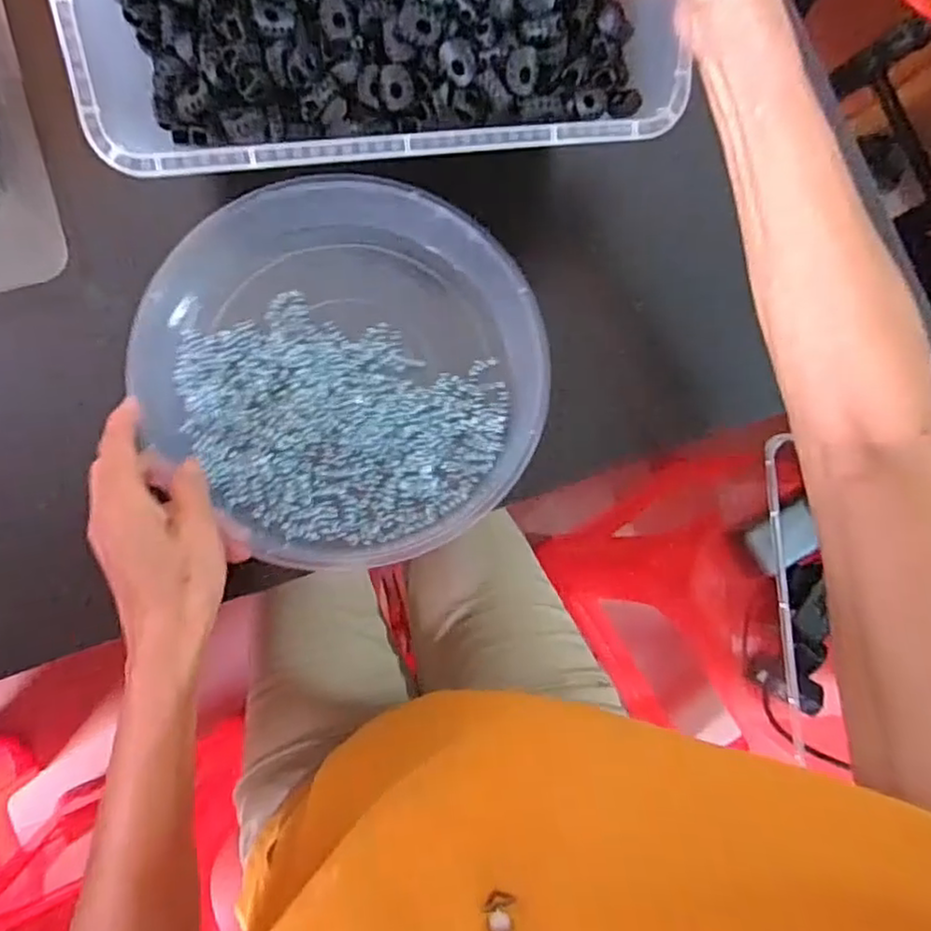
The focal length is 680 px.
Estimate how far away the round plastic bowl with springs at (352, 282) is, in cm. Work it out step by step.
Endpoints: (126, 372), (549, 372)
True span ~ 26.1 cm
Span in the image = 549 - 126 = 423 px
Depth = focal length * true span / span in the image = 680 * 26.1 / 423 = 42.0 cm
